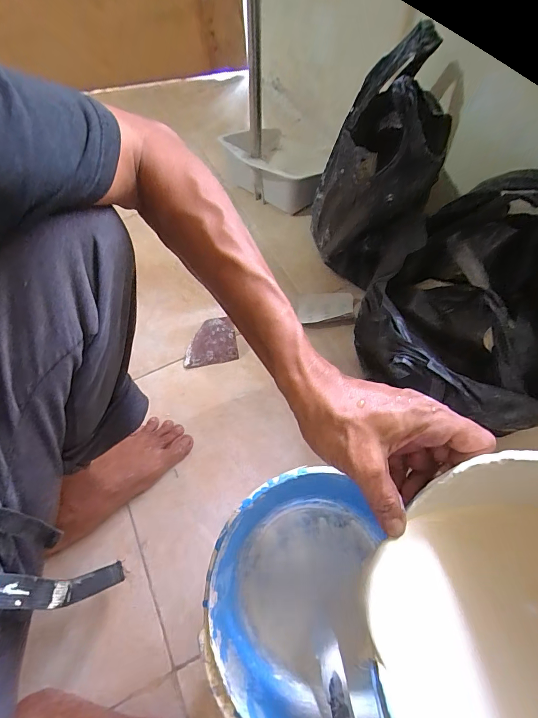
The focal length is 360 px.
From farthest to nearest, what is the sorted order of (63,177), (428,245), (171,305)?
1. (171,305)
2. (428,245)
3. (63,177)

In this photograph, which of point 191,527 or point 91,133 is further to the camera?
point 191,527

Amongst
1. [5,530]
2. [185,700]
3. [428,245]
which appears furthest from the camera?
[428,245]

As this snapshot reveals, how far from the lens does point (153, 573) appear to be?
0.48 metres

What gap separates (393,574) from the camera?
24.2cm

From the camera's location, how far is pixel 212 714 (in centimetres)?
41.2

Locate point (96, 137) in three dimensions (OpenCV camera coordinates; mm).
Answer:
(-115, -148, 239)

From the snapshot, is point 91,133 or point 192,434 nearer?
point 91,133

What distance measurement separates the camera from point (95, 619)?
17.99 inches

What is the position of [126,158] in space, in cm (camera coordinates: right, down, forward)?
(-10.5, -14.7, 26.4)

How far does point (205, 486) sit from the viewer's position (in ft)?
1.73

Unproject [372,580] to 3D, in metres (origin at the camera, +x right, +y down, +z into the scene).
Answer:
(0.069, 0.149, 0.242)

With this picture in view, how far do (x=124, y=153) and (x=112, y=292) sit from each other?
0.340ft

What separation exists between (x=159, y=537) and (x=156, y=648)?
12.3 centimetres

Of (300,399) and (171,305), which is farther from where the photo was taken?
(171,305)

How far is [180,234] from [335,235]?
353 millimetres

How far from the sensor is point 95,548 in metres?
0.49

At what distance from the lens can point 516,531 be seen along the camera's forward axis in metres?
0.25

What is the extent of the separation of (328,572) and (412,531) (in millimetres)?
268

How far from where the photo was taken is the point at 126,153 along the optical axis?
0.860 ft

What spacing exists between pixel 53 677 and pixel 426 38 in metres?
0.94

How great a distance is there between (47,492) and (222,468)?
9.63 inches

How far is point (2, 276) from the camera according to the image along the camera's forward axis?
0.24 metres
